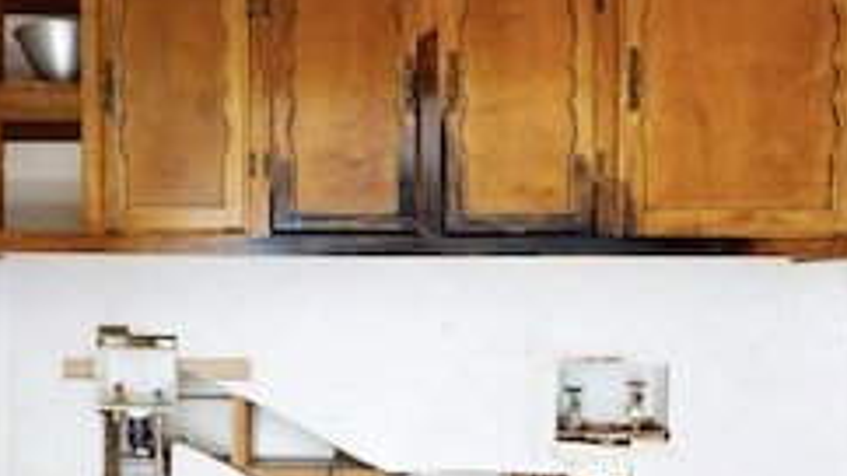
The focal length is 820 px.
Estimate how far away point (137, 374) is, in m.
2.328
